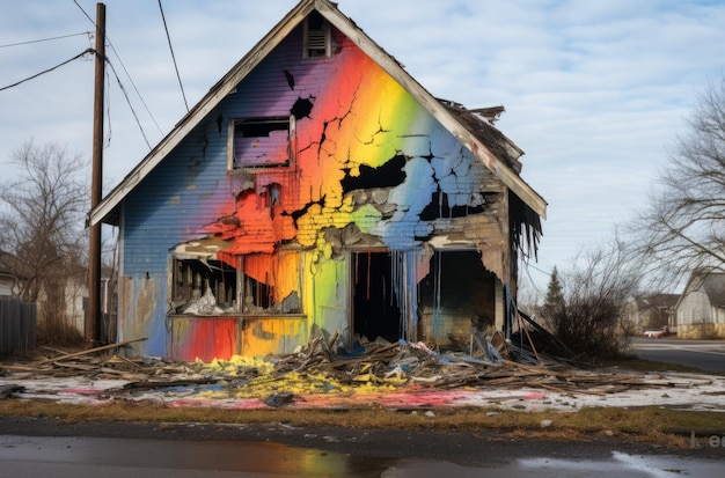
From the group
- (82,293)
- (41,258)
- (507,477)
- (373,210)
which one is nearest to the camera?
(507,477)

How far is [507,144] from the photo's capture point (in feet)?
58.2

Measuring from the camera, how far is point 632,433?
804 cm

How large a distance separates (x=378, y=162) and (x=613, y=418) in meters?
8.32

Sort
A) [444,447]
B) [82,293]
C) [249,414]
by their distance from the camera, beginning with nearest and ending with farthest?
[444,447]
[249,414]
[82,293]

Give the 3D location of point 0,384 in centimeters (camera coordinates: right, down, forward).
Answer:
(-606, 244, 1257)

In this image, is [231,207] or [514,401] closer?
[514,401]

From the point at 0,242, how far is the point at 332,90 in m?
33.8

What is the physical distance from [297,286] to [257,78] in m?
4.64

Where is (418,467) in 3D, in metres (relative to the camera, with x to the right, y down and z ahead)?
(0.49, 2.01, 6.61)

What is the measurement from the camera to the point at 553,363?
1515 cm

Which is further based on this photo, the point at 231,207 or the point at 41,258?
the point at 41,258

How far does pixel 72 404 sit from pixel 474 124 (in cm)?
1136

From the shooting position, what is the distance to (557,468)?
21.5 ft

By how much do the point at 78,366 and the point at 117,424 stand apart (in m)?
6.77

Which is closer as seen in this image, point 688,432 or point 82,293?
point 688,432

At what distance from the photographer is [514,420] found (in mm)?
8609

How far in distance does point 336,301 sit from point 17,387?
21.1 feet

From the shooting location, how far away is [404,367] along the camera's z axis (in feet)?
45.4

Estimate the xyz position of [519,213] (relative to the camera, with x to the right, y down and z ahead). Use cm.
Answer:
(371, -60, 1773)

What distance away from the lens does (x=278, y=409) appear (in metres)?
9.80

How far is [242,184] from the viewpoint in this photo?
16.2 m

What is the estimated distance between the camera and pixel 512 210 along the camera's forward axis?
17.0 metres
